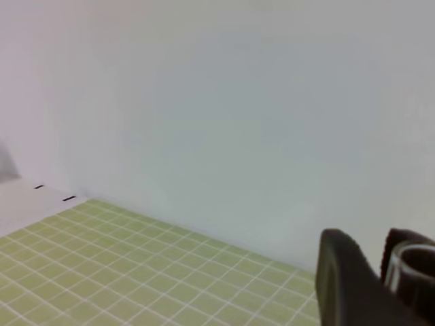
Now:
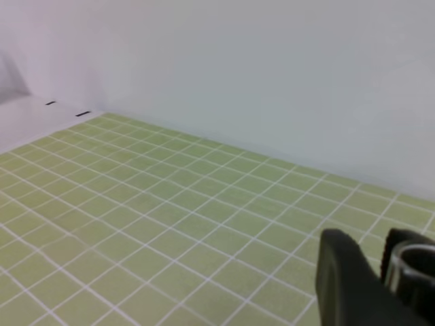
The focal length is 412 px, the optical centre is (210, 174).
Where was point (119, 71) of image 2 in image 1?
[105, 166]
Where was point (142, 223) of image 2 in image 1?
[123, 303]
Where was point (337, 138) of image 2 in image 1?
[279, 233]
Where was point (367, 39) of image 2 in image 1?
[295, 165]
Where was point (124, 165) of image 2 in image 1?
[107, 250]
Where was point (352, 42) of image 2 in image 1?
[285, 165]
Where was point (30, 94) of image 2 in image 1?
[20, 177]
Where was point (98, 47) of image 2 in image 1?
[87, 145]
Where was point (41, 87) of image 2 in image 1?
[31, 172]
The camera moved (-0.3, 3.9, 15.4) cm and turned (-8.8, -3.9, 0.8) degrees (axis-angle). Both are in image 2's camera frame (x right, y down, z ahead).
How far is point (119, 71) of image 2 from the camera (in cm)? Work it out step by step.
Match in image 1: (105, 166)
Lens distortion: small
With the camera's turn undone = (105, 166) rotated by (8.8, 3.9, -0.8) degrees = (133, 104)
Disparity in y = 104 - 71 = 33 px
Pixels from centre = 104 - 174 = -70 px
Depth = (focal length × move down - pixels from centre × move ahead) / disparity = (412 × 3.9 - (-70) × 15.4) / 33 = (1606.8 - (-1078)) / 33 = 2684.8 / 33 = 81.4 cm
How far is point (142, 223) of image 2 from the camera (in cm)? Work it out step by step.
Match in image 1: (123, 303)
Lens distortion: small
With the camera's turn undone = (123, 303) rotated by (8.8, 3.9, -0.8) degrees = (156, 236)
Disparity in x = 156 - 142 = 14 px
Pixels from centre = 156 - 210 = -54 px
Depth = (focal length × move right - pixels from centre × move ahead) / disparity = (412 × (-0.3) - (-54) × 15.4) / 14 = (-123.6 - (-831.6)) / 14 = 708 / 14 = 50.6 cm
